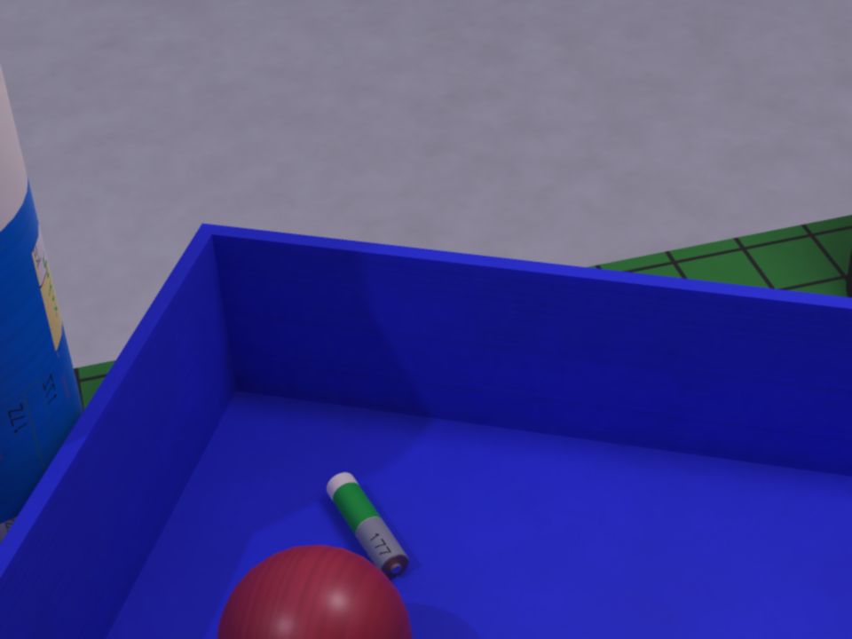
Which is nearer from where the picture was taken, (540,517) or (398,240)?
(540,517)

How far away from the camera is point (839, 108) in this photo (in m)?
2.003

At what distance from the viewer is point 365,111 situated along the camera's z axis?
2050mm

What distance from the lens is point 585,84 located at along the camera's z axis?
6.818ft

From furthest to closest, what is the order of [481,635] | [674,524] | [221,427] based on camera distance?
1. [221,427]
2. [674,524]
3. [481,635]

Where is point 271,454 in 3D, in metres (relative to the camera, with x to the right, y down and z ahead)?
(-0.055, 0.048, 0.569)

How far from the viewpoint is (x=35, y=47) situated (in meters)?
2.226

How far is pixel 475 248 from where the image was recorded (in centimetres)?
180.4

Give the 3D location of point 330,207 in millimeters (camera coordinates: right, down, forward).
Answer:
(-113, -133, 1882)

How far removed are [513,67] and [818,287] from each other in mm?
1523

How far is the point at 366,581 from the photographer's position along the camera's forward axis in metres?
0.450

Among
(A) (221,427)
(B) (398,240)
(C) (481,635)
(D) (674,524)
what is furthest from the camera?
(B) (398,240)

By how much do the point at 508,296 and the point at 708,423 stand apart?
83mm

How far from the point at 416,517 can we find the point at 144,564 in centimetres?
9.2

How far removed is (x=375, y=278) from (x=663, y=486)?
0.122 meters

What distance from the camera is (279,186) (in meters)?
1.921

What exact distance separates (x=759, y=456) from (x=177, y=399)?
0.202 meters

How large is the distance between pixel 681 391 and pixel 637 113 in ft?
4.962

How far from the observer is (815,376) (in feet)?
1.721

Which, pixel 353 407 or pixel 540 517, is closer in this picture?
pixel 540 517

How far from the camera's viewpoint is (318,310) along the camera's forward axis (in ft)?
1.843

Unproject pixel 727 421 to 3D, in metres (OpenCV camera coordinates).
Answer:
(0.103, 0.035, 0.546)

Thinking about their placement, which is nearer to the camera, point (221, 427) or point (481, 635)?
point (481, 635)
